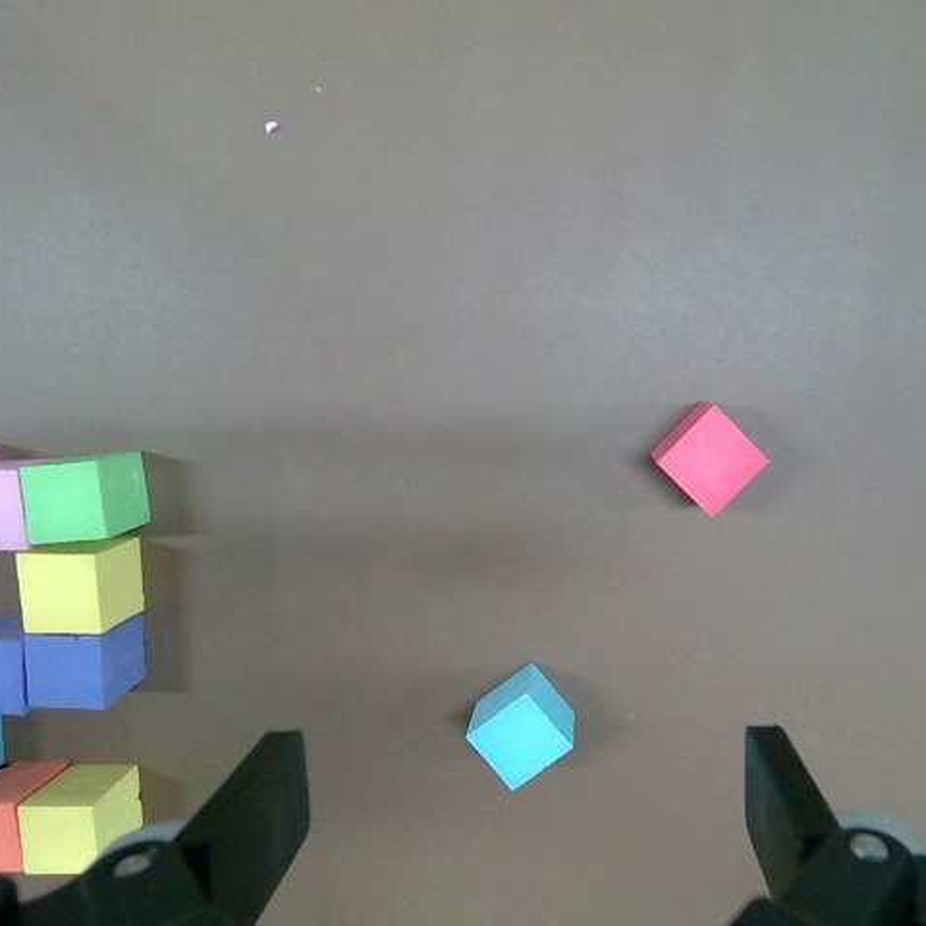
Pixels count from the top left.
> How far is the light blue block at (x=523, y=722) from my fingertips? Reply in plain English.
Straight-line range from the fingertips to the light blue block at (x=523, y=722): 43.0 cm.
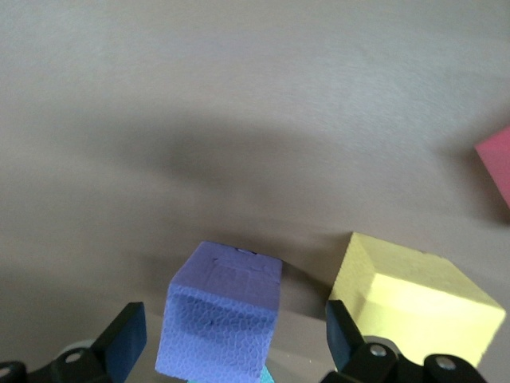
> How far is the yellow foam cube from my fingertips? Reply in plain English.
Straight-line range from the fingertips to the yellow foam cube: 8.5 cm.
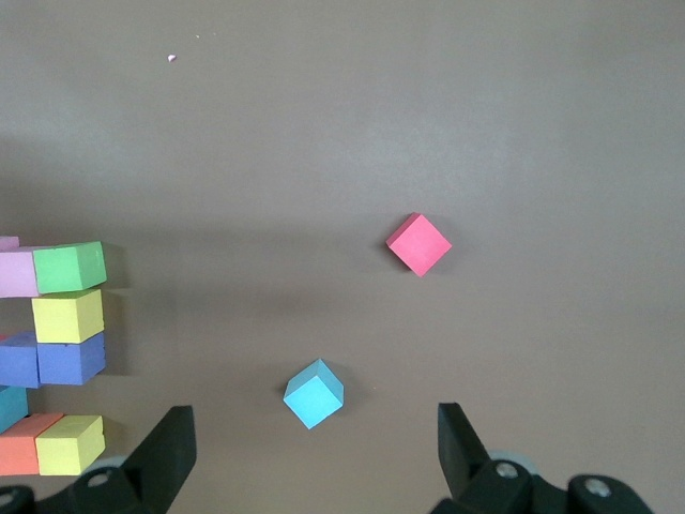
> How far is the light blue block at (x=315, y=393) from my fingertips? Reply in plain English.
Straight-line range from the fingertips to the light blue block at (x=315, y=393): 42.7 cm.
